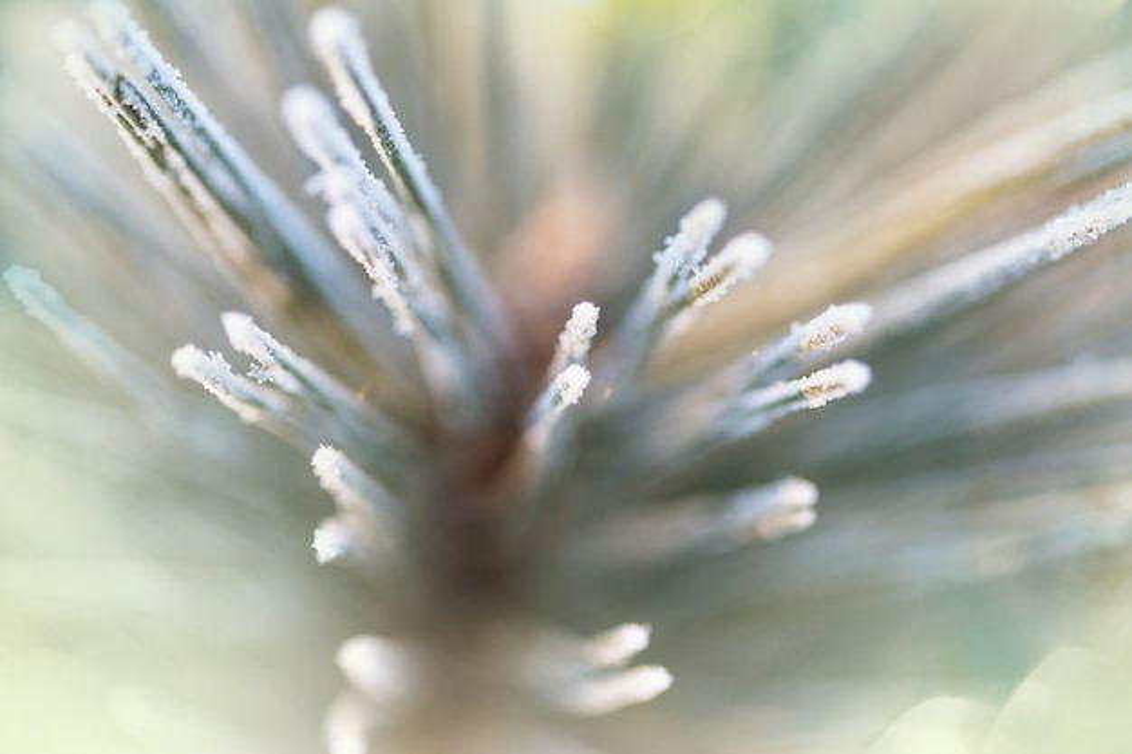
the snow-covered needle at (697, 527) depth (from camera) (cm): 14
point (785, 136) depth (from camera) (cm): 14
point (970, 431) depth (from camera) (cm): 14
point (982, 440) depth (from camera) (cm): 14
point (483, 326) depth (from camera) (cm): 14
